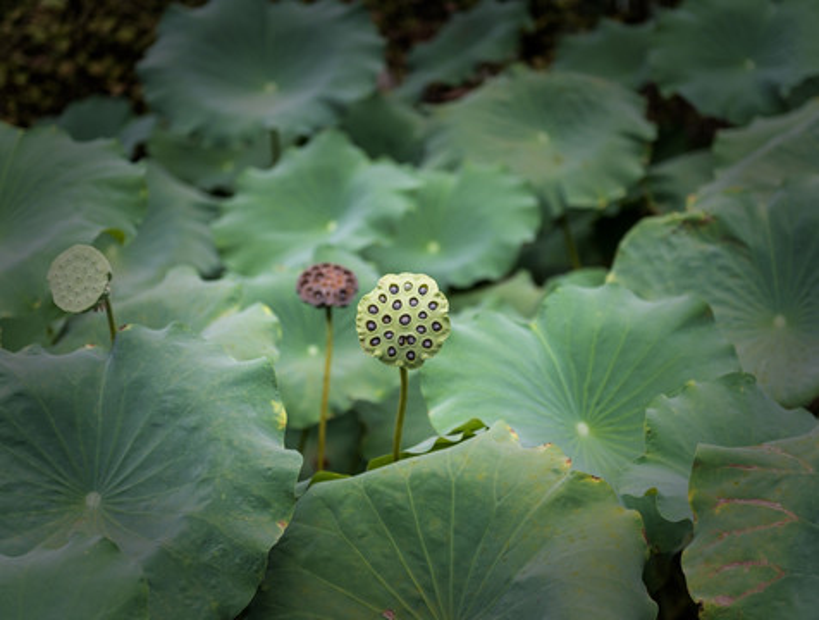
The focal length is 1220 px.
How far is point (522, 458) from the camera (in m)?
1.30
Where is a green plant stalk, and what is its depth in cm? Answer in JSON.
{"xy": [324, 393], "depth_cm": 151.4}
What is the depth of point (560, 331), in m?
1.53
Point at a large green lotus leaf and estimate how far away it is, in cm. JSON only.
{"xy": [577, 371], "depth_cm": 150.7}
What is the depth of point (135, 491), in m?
1.27
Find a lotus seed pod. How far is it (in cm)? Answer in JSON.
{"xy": [403, 319], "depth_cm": 123.9}
